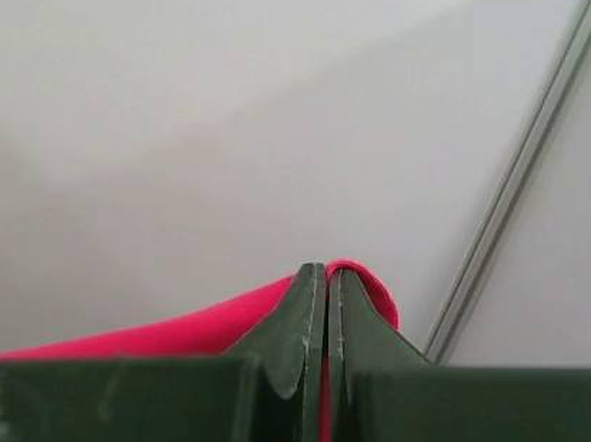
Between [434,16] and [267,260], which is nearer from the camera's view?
[434,16]

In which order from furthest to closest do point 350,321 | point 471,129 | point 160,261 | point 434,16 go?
point 160,261 > point 471,129 > point 434,16 > point 350,321

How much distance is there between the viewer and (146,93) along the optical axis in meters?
0.709

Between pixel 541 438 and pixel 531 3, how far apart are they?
76.1 cm

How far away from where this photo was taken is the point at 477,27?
0.686 meters

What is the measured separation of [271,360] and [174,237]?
71.6 centimetres

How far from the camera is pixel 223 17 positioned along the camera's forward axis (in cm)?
67.8

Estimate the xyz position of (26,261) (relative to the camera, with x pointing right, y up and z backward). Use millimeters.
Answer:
(-365, -55, -788)

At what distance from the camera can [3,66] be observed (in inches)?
27.30

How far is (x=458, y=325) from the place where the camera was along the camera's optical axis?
0.819 metres

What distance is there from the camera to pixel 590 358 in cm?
61.7

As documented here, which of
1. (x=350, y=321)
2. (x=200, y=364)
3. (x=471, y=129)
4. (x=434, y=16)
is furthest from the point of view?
(x=471, y=129)

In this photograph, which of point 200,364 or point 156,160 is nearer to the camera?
point 200,364

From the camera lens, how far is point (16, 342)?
0.834 metres

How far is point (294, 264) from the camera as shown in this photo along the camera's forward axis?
79.9cm

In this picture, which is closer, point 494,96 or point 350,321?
point 350,321

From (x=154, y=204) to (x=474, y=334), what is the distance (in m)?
0.486

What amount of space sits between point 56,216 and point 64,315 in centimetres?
15.2

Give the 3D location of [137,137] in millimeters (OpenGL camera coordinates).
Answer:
(-200, 107, -729)

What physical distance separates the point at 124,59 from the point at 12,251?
0.308 metres

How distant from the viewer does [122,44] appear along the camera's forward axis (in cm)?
68.7

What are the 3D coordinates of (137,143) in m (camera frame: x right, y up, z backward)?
(-0.201, 0.100, -0.732)

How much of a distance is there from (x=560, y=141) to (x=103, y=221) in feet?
2.058
